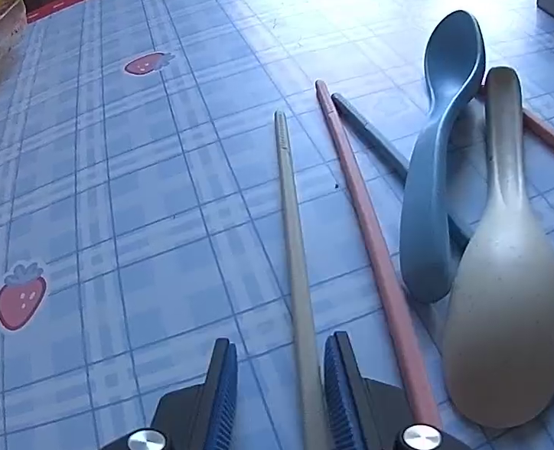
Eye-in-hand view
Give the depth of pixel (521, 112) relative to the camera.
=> Around 0.169 m.
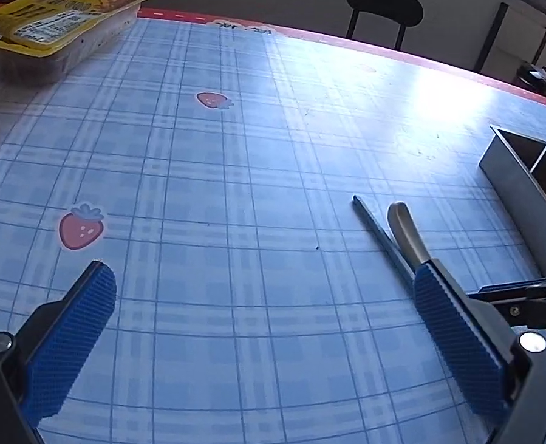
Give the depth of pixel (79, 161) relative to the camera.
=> Around 0.206 m.
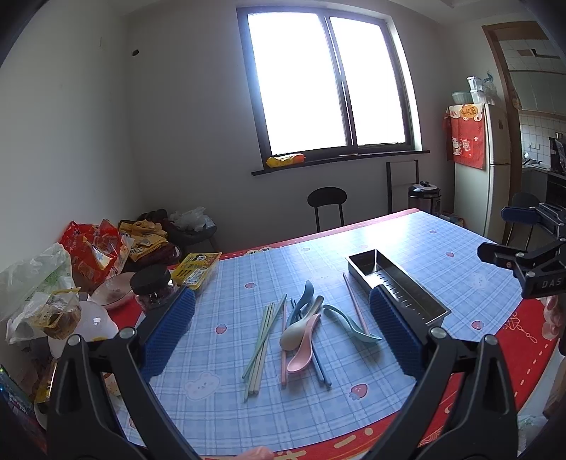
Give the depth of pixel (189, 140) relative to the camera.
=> Around 1.225 m.
